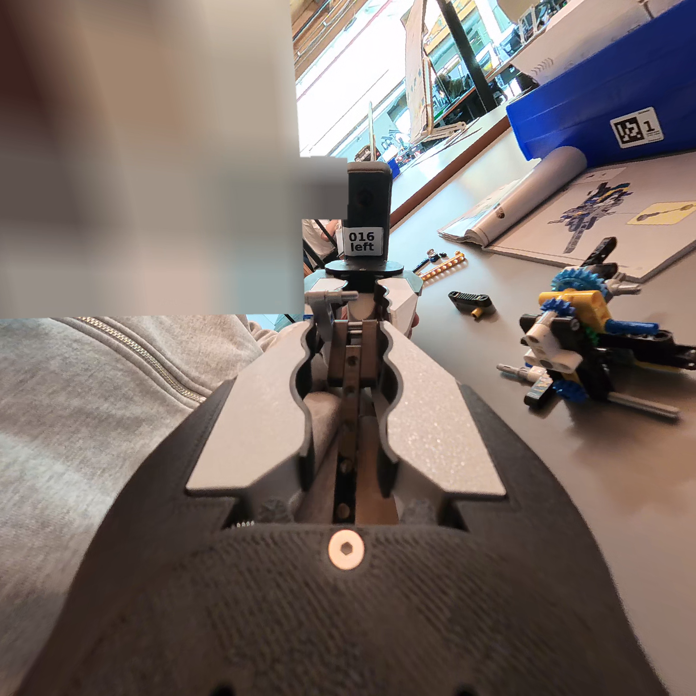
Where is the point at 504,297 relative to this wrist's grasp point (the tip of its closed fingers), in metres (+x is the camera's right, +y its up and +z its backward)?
(0.140, 0.031, -0.109)

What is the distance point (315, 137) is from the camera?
16.360ft

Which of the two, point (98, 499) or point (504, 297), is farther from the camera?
point (504, 297)

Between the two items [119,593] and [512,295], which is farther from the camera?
[512,295]

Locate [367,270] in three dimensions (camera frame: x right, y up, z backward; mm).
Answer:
(16, 67, -251)

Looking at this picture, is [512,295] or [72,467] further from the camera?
[512,295]

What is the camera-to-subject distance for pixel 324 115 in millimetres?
4942

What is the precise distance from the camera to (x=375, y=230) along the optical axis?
270mm

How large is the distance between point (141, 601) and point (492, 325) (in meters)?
0.26

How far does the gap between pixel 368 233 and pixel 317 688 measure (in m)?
0.28

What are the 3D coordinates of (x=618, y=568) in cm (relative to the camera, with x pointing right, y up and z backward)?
(9.6, -7.8, -10.3)

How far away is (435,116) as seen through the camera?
3833 millimetres

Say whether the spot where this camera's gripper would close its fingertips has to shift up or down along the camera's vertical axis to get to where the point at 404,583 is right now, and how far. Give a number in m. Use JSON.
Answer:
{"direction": "down", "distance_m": 0.051}

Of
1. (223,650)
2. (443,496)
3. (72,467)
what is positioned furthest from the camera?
(72,467)

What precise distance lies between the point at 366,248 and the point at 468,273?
135 millimetres

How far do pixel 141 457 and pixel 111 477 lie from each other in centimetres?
1.8

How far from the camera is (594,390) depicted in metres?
0.14

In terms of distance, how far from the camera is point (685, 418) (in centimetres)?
12.0

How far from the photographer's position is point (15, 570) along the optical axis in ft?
0.36

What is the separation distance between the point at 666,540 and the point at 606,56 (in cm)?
33.8

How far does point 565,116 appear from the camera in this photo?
30.2 centimetres

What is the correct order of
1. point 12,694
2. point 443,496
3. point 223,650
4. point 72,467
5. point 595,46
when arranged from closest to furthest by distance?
point 223,650, point 443,496, point 12,694, point 72,467, point 595,46

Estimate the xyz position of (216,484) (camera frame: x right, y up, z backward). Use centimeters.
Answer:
(-2.9, -3.0, -6.4)

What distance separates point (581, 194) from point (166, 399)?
417 mm

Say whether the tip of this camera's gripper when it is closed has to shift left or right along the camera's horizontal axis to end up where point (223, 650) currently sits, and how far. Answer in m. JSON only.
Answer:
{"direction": "left", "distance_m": 0.017}

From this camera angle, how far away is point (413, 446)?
0.07m

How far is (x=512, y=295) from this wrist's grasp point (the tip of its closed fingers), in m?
0.18
